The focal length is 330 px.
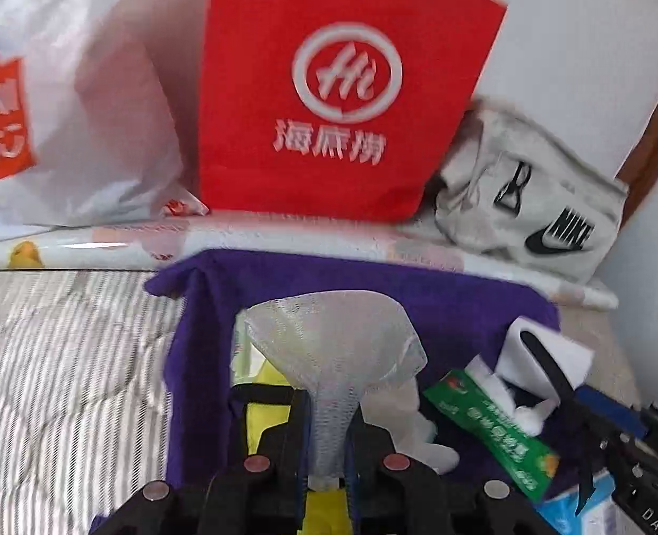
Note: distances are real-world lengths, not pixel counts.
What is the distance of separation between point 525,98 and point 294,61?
34.5cm

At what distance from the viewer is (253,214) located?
0.308m

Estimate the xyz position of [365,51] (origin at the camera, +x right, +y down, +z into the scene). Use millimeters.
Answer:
(29, -170, 212)

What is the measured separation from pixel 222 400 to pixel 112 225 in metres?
0.174

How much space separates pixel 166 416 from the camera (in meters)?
0.175

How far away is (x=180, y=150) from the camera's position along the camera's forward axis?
27.3 centimetres

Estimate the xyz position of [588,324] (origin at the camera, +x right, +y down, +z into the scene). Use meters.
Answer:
(0.394, 0.067, 0.373)

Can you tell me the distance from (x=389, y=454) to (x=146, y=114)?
27.8 cm

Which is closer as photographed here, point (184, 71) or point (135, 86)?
point (135, 86)

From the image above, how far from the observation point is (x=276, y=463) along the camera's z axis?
0.072 m

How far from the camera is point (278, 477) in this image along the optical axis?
0.223ft

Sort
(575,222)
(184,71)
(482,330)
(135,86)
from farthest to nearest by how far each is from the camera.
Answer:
(575,222), (482,330), (184,71), (135,86)

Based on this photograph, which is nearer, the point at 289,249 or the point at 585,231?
the point at 289,249

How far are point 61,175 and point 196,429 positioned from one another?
208 mm

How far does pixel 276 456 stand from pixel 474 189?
341 millimetres

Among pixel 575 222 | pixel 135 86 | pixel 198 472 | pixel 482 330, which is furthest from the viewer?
pixel 575 222

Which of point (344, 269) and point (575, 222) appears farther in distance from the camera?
point (575, 222)

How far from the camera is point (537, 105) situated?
36.4 centimetres

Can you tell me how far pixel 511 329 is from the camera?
0.784ft

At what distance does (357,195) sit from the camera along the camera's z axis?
0.316m

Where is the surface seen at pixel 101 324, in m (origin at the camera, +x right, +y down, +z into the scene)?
(-0.175, 0.037, 0.203)

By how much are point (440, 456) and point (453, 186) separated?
27.3 cm

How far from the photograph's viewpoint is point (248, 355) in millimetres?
188
